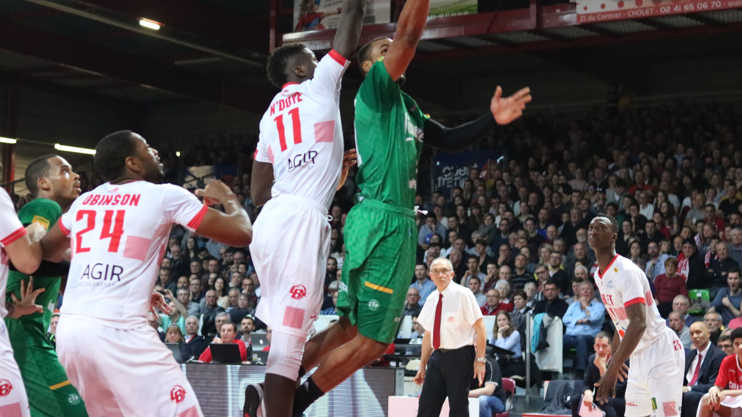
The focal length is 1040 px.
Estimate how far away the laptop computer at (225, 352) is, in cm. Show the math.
Opposite edges: (210, 353), (240, 353)
Physical span ≈ 37.6 cm
Span in pixels = 240 − 210 = 30 px
Depth = focal length × physical span ÷ span in pixels = 1040 × 37.6 ÷ 30 = 1303.5 cm
